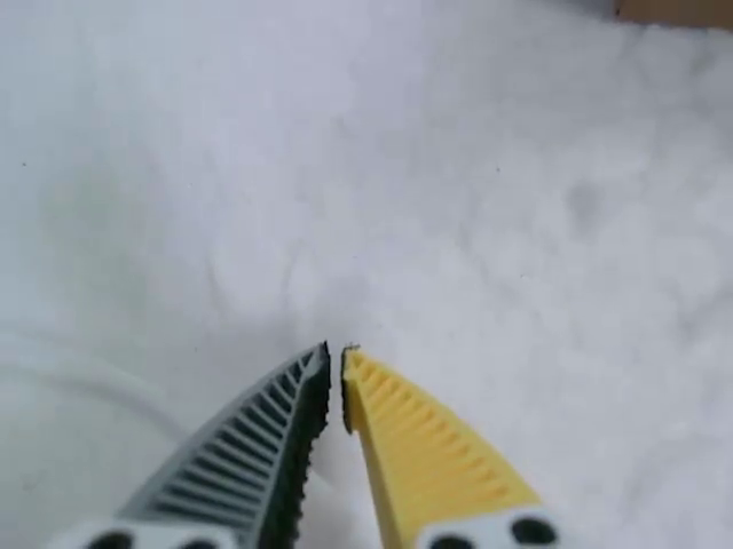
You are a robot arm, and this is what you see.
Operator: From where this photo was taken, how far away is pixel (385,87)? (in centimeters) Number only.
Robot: 15.7
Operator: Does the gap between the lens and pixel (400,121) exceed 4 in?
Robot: yes
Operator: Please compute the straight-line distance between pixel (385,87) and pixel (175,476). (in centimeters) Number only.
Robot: 12.1
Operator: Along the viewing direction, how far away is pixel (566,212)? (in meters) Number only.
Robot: 0.142
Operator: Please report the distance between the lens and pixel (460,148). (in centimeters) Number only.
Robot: 15.0
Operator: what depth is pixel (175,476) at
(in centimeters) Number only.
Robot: 8.6
